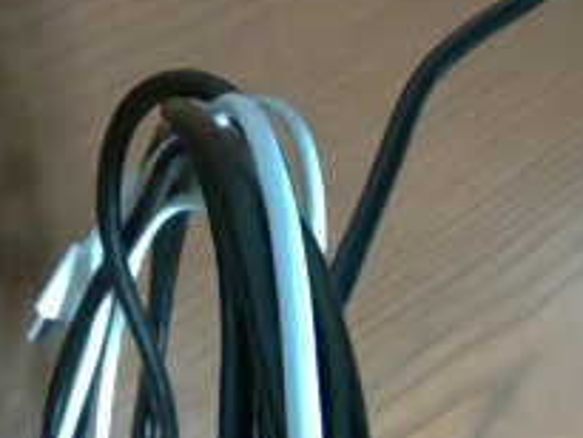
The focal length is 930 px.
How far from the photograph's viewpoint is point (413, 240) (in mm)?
305

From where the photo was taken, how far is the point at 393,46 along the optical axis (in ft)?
1.00

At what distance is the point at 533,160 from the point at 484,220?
1.28 inches

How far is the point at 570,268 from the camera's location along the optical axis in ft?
1.13

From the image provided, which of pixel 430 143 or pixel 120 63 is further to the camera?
pixel 430 143

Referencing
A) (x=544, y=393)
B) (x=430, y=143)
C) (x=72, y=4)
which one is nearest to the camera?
(x=72, y=4)

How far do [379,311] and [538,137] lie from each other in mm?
96

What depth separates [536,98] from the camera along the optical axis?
1.110ft

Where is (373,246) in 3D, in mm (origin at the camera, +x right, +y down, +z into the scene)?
(27, 9, 296)

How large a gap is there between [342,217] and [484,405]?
0.09 m

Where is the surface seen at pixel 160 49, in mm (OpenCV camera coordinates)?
(-36, -46, 260)

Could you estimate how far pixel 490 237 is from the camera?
0.32m

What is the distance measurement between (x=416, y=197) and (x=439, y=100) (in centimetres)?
3.5

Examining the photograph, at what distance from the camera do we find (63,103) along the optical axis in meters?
0.24

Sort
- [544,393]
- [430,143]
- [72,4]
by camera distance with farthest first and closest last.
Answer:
[544,393] > [430,143] > [72,4]

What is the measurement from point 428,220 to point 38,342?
0.442ft

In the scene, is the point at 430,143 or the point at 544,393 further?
the point at 544,393

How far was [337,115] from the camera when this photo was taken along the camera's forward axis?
0.29 meters

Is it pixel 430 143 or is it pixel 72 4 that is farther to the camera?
pixel 430 143

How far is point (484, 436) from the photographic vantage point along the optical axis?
0.32 m

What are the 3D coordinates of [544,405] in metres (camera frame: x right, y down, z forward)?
(0.094, 0.069, 0.336)

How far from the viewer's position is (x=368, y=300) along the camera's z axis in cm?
29.5
